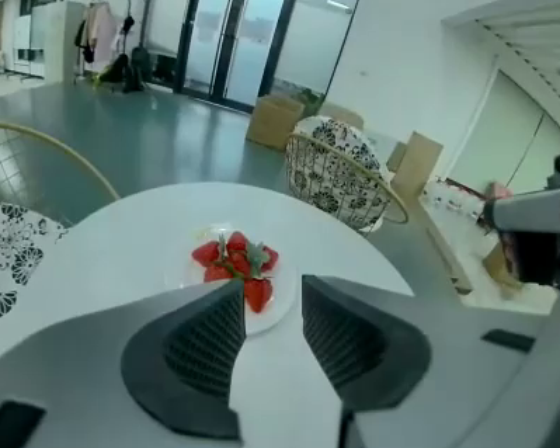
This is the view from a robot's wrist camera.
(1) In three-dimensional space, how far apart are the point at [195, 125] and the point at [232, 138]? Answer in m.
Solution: Roughly 0.532 meters.
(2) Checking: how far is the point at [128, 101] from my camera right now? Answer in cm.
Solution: Maybe 231.7 centimeters.
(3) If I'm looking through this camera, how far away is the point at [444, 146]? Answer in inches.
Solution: The depth is 110.9 inches.
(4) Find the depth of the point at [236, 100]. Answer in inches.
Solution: Maybe 121.3 inches.
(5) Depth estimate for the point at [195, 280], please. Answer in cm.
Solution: Looks like 22.5 centimeters.
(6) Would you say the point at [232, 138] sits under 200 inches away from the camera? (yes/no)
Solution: Yes.
